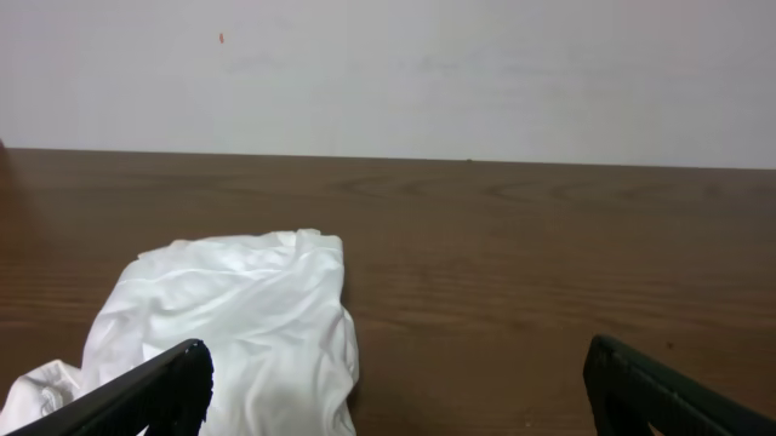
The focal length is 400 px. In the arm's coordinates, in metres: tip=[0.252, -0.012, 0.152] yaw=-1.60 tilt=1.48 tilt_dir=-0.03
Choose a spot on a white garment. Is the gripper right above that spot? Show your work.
White garment: at (233, 291)
Going straight down, the gripper lands: below the image
Gap right in the image ~ -0.104 m
Gap up in the image ~ 0.149 m
Image right, in the arm's axes = (cos(yaw), sin(yaw)) = (cos(-1.60), sin(-1.60)) = (-0.029, -1.000)
Image up, in the arm's axes = (-sin(yaw), cos(yaw)) = (1.000, -0.029)
Move = gap right * image right + gap up * image up = -0.104 * (-0.029, -1.000) + 0.149 * (1.000, -0.029) = (0.152, 0.100) m
Goal = tip + move = (0.252, -0.012) + (0.152, 0.100) = (0.404, 0.088) m
Length of the move = sqrt(0.152**2 + 0.100**2) = 0.182 m
Lined up (within 0.02 m)? 0.182 >= 0.02, so no
